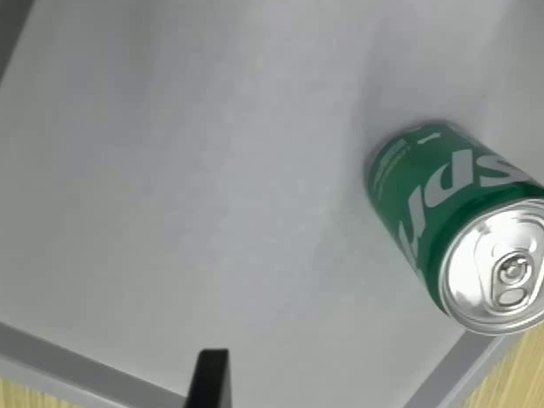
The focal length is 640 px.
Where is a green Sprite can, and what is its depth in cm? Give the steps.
Position in the image: (485, 229)
Edges: (411, 265), (538, 183)
Apparent size = sqrt((538 - 411)**2 + (265 - 183)**2) = 151 px
Actual size ~ 5.2 cm
Distance from the camera = focal length * actual size / apparent size = 640 * 5.2 / 151 = 22.0 cm
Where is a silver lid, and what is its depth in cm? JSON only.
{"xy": [512, 267], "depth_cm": 22.5}
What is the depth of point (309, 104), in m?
0.293
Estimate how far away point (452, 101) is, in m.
0.299
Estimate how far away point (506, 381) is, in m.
0.385
